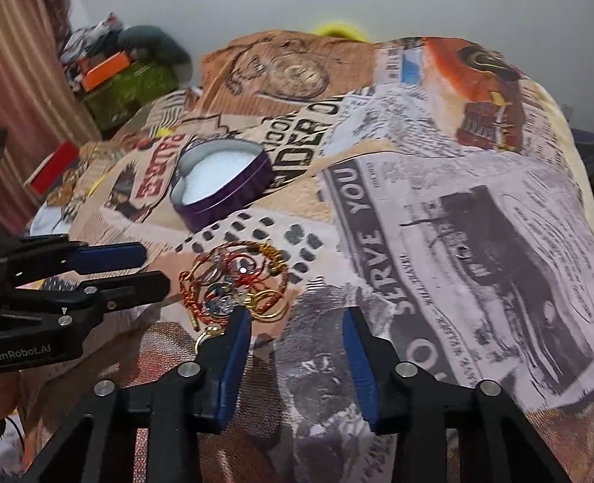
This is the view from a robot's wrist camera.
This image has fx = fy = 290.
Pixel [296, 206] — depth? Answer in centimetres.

19.7cm

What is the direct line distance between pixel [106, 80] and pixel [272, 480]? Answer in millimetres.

1735mm

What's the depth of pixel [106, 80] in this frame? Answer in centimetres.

111.4cm

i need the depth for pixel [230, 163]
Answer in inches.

10.8in

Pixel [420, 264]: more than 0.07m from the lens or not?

yes

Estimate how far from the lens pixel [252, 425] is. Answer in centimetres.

10.4cm

